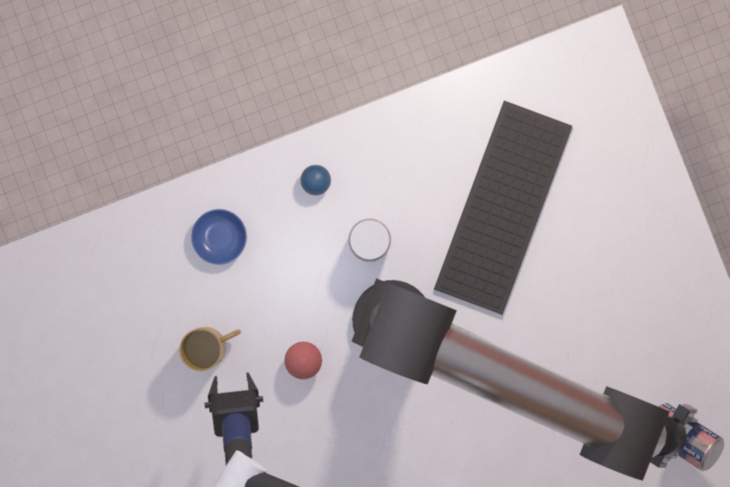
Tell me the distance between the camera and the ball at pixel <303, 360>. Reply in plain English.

The depth of the ball at pixel <303, 360> is 2.83 metres.

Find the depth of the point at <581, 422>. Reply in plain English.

The distance between the lens and the point at <581, 422> is 2.48 metres.

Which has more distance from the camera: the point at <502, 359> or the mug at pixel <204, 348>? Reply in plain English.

Looking at the mug at pixel <204, 348> and the point at <502, 359>, the one further back is the mug at pixel <204, 348>.

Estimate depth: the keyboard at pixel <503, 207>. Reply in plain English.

Relative to the camera, the keyboard at pixel <503, 207> sits at a depth of 2.89 metres.

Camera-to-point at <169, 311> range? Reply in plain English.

The point at <169, 311> appears at a camera distance of 2.90 metres.

